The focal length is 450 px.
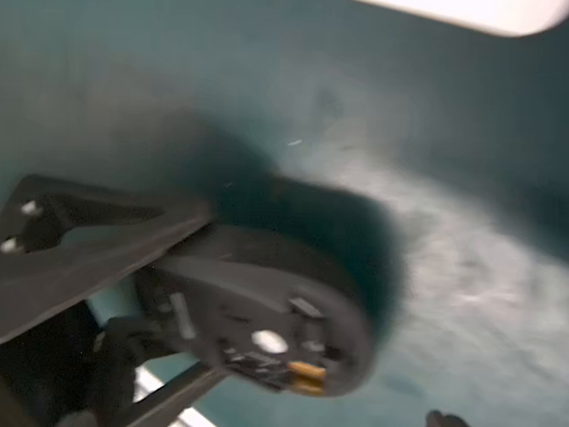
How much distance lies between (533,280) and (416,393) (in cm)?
5.7

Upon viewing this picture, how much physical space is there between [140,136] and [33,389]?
0.105 meters

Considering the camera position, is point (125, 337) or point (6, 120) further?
point (6, 120)

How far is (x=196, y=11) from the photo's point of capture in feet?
0.558

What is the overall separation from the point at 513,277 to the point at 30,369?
6.29 inches

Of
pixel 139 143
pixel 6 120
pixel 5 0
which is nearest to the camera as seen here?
pixel 139 143

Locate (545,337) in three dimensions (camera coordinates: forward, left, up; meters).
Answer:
(0.144, -0.077, -0.034)

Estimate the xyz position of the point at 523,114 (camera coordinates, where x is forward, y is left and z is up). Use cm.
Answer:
(13.1, -6.6, 2.6)

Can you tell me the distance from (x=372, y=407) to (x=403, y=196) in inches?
3.12

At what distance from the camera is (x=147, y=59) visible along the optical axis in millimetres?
188

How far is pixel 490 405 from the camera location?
157 millimetres

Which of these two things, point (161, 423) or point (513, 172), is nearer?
point (513, 172)

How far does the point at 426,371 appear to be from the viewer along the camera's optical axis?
0.541 feet

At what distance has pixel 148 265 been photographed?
0.500 ft

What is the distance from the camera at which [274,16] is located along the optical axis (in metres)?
0.156

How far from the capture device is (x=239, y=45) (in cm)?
16.5

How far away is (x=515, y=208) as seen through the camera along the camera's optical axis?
0.452ft

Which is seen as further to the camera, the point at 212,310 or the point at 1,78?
the point at 1,78

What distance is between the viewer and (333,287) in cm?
13.7

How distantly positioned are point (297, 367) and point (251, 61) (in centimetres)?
10.2

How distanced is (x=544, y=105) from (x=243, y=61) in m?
0.097

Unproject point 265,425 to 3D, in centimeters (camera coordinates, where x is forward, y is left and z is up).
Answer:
(21.1, 1.0, -9.0)

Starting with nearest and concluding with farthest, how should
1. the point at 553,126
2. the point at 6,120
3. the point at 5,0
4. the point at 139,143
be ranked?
the point at 553,126 < the point at 139,143 < the point at 5,0 < the point at 6,120
